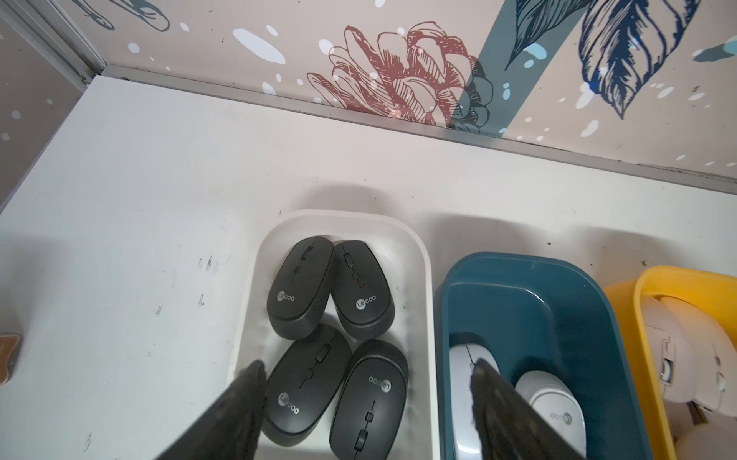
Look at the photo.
1. the depth at the glossy black oval plastic mouse near column 362, row 294?
25.6 cm
2. gripper axis vs the white rounded plastic box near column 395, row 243: inside 3 cm?
no
3. By how much, and which way, is the glossy black oval plastic mouse near column 362, row 294 off to the side of the gripper?
left 0.4 cm
4. How far does the white rounded plastic box lie from the point of view of this shot?
27.1 cm
